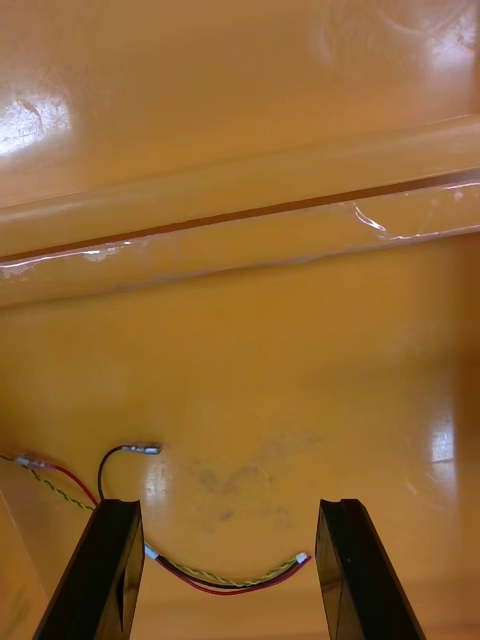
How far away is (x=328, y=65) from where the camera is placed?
0.541 feet

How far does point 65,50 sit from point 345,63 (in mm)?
119

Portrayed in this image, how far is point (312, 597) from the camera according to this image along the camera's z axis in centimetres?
25.8

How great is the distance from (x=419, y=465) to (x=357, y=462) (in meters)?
0.035

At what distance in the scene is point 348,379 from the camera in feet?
0.686

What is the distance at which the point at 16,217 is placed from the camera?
12.8cm

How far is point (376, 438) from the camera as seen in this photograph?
21.9cm

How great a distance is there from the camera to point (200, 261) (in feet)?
0.422

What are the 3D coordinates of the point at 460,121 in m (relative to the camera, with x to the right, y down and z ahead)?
(0.066, -0.057, 0.113)

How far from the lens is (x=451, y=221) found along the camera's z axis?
0.395 feet

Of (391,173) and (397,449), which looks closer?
(391,173)

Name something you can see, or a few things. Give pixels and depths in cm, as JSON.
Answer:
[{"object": "bin", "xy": [249, 350], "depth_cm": 20.7}]

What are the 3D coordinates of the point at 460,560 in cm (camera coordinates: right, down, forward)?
(14.3, 15.0, 24.3)

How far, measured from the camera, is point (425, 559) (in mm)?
244

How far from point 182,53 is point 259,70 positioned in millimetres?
33

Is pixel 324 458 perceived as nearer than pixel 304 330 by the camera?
No

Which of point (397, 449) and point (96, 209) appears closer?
point (96, 209)

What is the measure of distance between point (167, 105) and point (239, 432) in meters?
0.168
